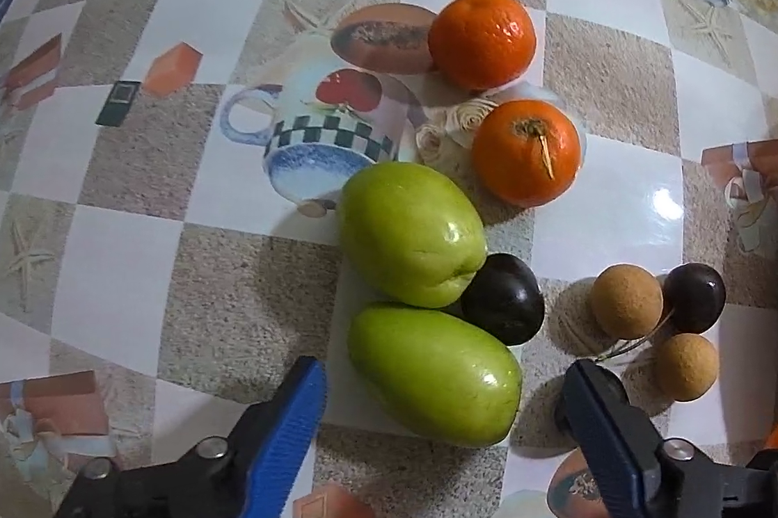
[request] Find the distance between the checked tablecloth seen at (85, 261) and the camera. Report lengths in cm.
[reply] 13.8 centimetres
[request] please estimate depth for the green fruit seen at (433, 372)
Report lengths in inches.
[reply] 4.3 inches
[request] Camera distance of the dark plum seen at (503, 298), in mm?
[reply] 125 millimetres
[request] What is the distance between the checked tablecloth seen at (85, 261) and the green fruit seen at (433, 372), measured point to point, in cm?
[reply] 15.7 centimetres
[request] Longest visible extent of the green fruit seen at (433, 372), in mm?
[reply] 53 millimetres
